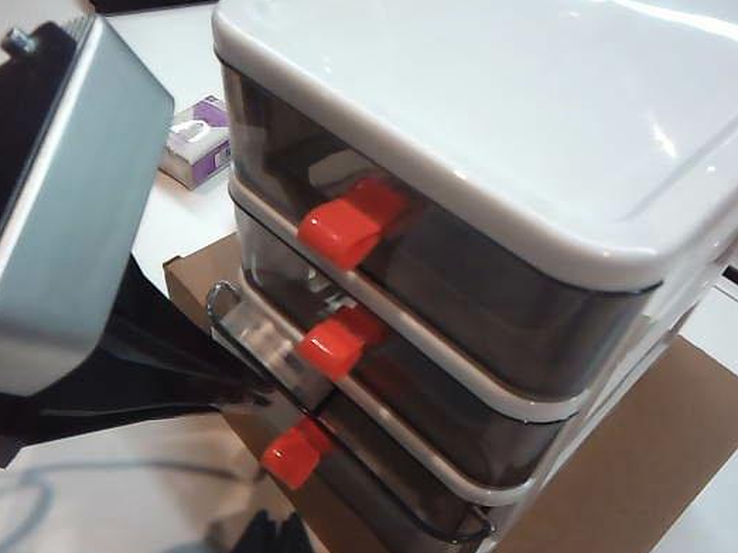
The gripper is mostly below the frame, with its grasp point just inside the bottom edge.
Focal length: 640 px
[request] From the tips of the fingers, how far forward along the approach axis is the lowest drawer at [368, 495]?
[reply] In the pointing direction, the distance still to close between the jaws and the lowest drawer at [368, 495] is 8.8 centimeters.
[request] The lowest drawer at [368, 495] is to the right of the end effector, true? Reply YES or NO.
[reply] YES
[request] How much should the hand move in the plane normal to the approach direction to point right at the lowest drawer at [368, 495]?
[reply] To line the gripper up with the lowest drawer at [368, 495] in its own frame, it should move 1.7 centimeters to the right and 9.2 centimeters down.
